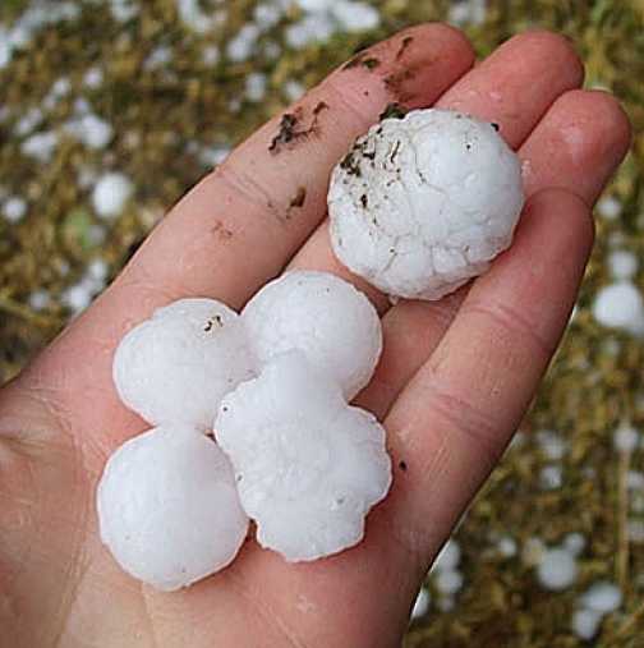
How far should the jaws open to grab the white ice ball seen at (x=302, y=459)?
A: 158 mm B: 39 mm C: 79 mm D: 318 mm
B
